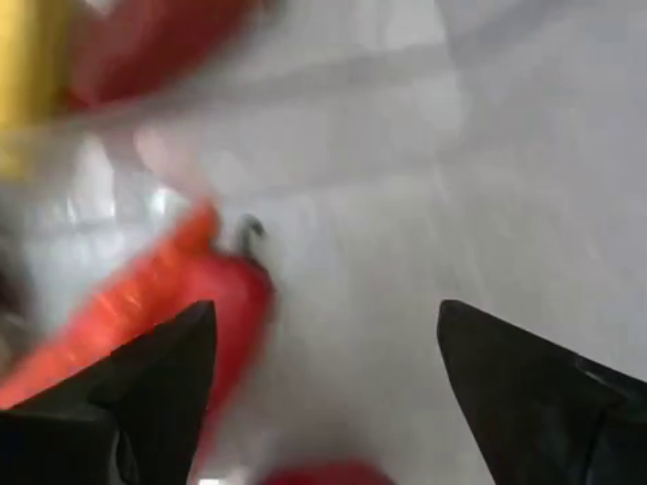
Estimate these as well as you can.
To get rid of the carrot at pixel 113,318 with a single half-width crop, which side should I cut away, right or left? Answer: left
If the red pepper at pixel 143,45 were slid straight up to the top edge of the photo, would it still be in the right half? Answer: no
Suppose the image is rotated 180 degrees. Which of the red pepper at pixel 143,45 or the carrot at pixel 113,318 would end up nearer the top edge? Answer: the carrot
Which side of centre would the carrot at pixel 113,318 appear on in a copy of this photo wrongly mirrored left-to-right once, left or right? Answer: right
